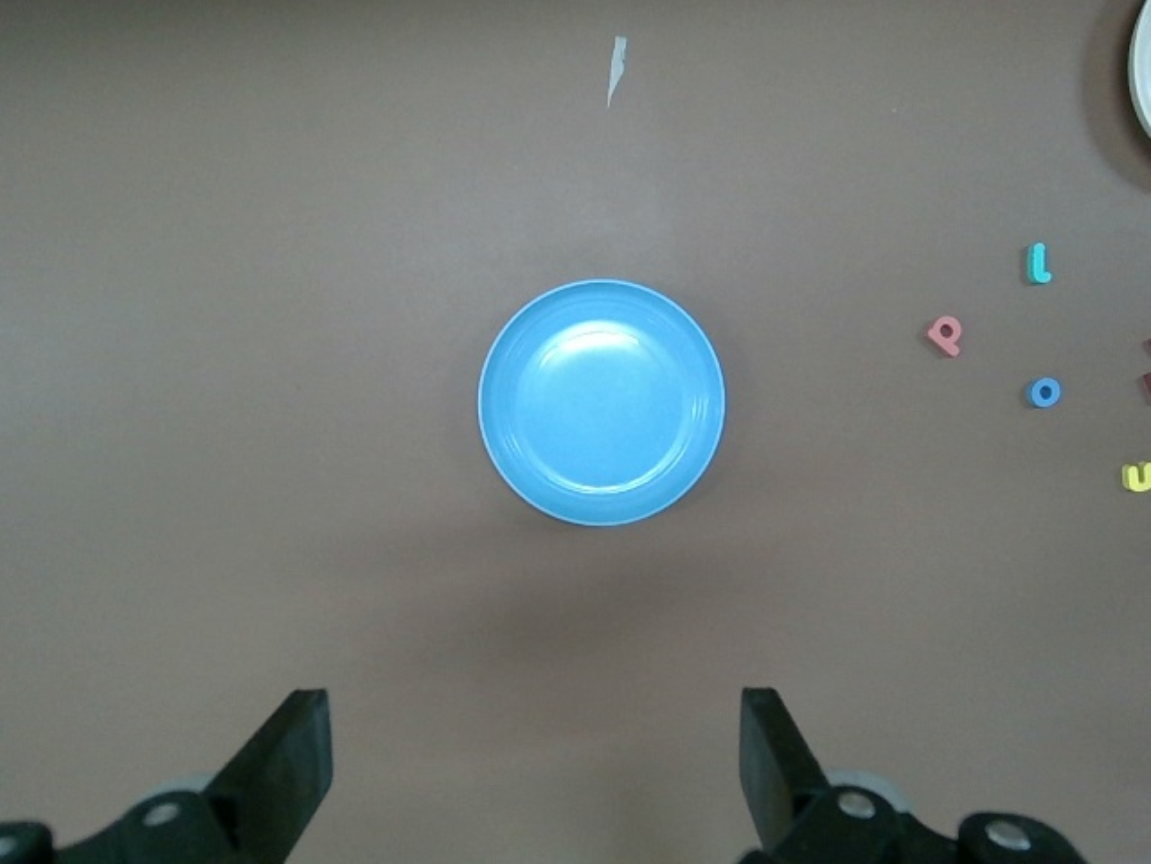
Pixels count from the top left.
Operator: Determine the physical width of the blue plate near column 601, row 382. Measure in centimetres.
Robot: Maybe 19.7 centimetres.
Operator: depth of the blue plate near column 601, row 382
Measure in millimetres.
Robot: Maybe 573 millimetres.
